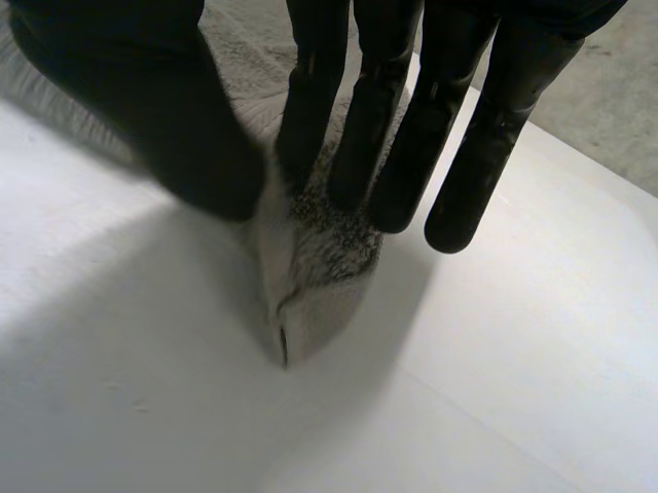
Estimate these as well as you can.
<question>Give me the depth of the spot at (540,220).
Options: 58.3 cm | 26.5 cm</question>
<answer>26.5 cm</answer>
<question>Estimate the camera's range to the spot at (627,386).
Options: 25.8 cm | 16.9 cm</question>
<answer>16.9 cm</answer>
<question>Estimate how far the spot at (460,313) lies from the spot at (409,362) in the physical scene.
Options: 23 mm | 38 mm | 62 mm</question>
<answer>38 mm</answer>
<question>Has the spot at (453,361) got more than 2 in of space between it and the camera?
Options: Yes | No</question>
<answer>Yes</answer>
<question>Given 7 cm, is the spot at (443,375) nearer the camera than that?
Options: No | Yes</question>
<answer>No</answer>
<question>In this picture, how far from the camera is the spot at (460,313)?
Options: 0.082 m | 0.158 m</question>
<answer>0.158 m</answer>
